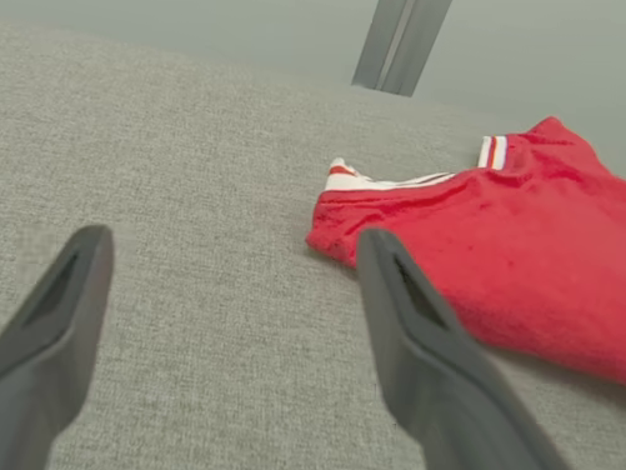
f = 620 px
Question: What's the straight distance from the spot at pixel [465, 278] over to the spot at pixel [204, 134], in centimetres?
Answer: That's roughly 15.0 centimetres.

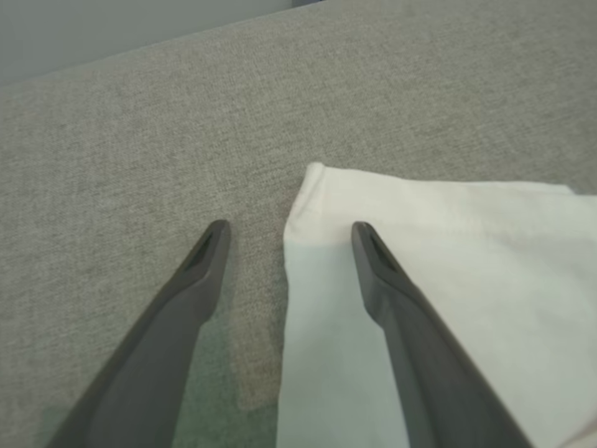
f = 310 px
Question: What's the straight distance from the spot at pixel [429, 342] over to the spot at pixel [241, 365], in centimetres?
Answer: That's roughly 5.8 centimetres.

